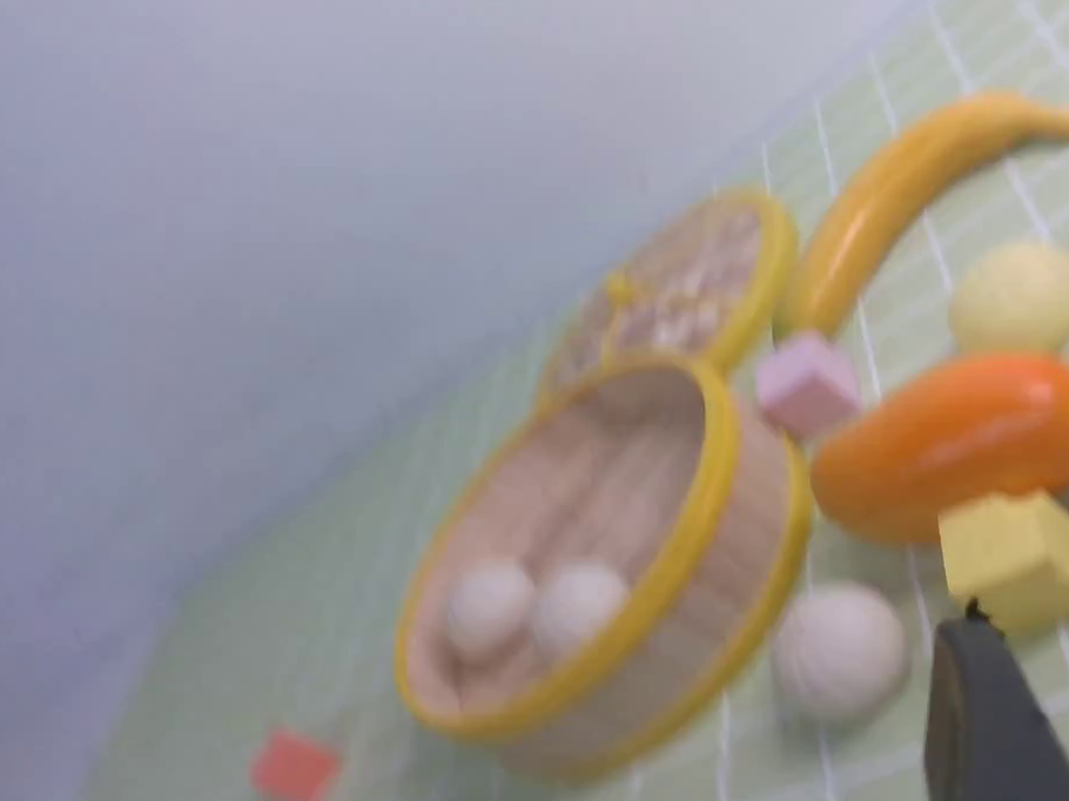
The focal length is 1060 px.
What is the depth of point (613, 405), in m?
0.589
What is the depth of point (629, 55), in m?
0.756
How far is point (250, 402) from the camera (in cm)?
94.4
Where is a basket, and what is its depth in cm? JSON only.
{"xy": [649, 480], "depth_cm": 53.4}
